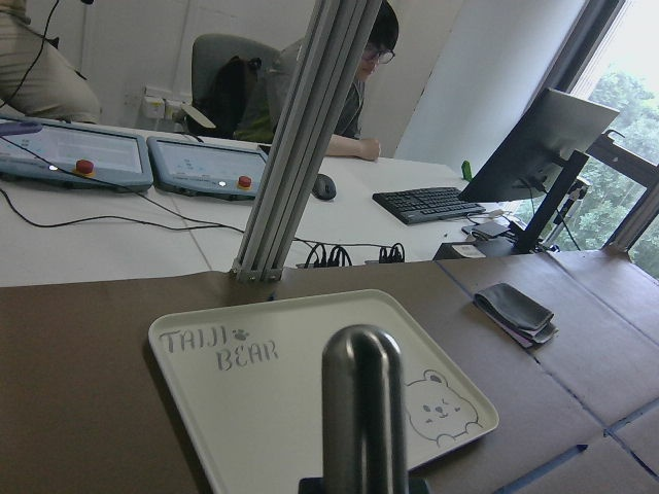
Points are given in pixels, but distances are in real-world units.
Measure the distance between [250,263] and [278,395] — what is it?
195 millimetres

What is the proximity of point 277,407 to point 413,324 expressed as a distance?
27.8 cm

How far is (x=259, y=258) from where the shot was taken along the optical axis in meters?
0.650

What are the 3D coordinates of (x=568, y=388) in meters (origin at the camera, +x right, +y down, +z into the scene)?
(0.369, 0.215, 0.740)

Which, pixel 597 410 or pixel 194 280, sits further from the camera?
pixel 597 410

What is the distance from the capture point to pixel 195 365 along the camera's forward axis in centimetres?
51.7

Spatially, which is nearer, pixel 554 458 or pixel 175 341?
pixel 175 341

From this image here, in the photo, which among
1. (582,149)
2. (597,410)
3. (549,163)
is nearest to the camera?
(597,410)

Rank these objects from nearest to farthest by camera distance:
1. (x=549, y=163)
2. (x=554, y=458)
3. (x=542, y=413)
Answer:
(x=554, y=458) → (x=542, y=413) → (x=549, y=163)

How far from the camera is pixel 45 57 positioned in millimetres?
1187

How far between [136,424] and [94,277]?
1.155ft

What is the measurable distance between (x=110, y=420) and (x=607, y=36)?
316.7cm

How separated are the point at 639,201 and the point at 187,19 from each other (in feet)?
6.729

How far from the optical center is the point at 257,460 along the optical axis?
45.2cm

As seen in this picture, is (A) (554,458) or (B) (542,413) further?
(B) (542,413)

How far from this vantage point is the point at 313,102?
21.15 inches

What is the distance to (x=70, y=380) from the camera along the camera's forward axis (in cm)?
45.2

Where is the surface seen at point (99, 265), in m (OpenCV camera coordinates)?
(-0.359, 0.024, 0.745)

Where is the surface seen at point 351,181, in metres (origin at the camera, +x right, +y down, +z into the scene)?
(0.063, -0.200, 1.406)

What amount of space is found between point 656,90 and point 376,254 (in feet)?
7.870

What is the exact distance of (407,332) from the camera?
70.4 centimetres

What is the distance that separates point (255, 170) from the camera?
46.21 inches

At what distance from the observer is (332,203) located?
123.3 cm
